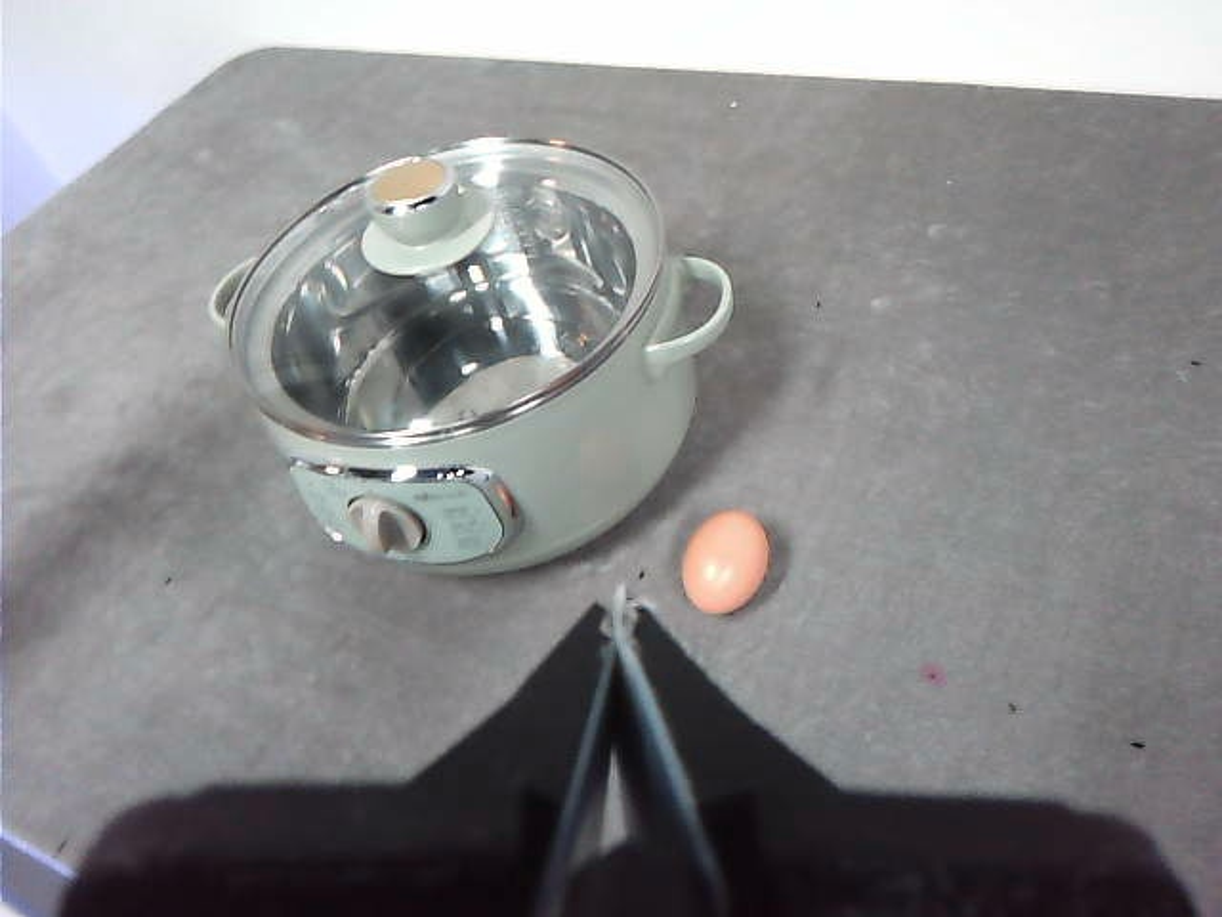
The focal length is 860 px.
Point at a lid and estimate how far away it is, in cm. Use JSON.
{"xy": [468, 323], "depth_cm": 54.6}
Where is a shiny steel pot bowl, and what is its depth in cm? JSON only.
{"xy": [464, 362], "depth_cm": 56.0}
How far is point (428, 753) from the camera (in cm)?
43.8
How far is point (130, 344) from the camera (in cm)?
69.1
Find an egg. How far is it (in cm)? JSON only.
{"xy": [728, 549], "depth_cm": 44.0}
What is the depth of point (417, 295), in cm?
52.3
